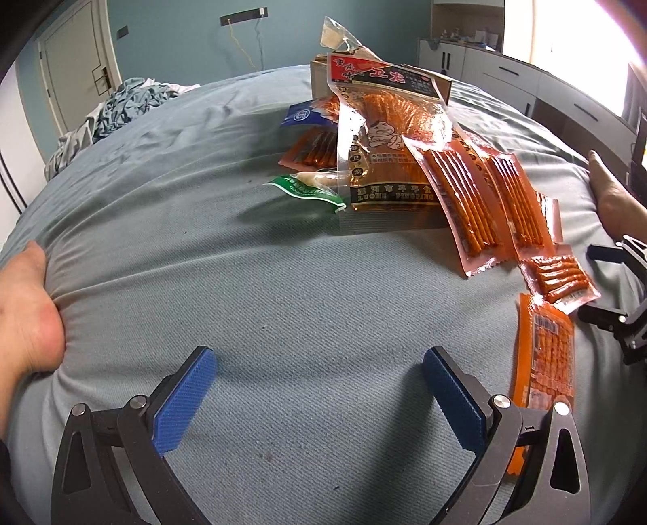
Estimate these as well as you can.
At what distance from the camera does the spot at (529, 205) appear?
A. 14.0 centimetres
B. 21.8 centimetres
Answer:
A.
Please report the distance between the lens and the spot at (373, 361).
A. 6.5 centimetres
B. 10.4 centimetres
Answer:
B.
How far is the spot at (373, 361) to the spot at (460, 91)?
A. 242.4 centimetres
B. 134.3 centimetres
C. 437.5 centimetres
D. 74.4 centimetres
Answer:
D.
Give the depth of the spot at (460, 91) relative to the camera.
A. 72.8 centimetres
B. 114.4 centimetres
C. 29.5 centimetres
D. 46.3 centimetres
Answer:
D.
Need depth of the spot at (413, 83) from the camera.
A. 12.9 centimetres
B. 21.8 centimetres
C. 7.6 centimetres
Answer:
B.
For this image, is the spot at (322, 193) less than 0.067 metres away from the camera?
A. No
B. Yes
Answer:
A.
